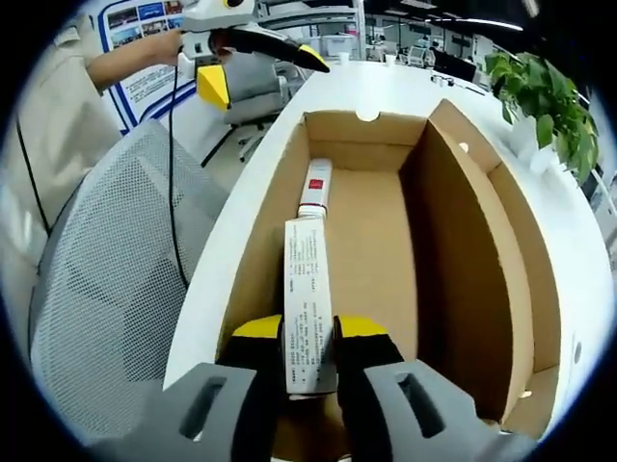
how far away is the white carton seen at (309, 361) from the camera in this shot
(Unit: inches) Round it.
3 in
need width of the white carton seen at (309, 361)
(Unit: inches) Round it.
1 in
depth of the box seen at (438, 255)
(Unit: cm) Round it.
16 cm
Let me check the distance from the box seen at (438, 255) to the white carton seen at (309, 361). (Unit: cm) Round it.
15 cm
